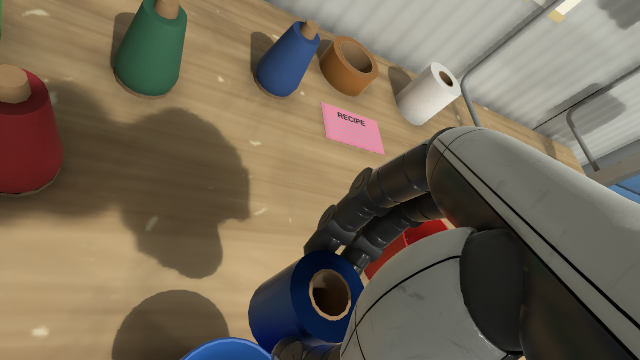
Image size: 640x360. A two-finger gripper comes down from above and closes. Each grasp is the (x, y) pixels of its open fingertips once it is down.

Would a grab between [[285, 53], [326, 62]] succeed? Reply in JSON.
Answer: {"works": false, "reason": "slips"}

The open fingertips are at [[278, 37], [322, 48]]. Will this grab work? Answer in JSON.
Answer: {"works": true}

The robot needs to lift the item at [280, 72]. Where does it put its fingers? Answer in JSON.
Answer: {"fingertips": [[279, 28], [319, 60]]}

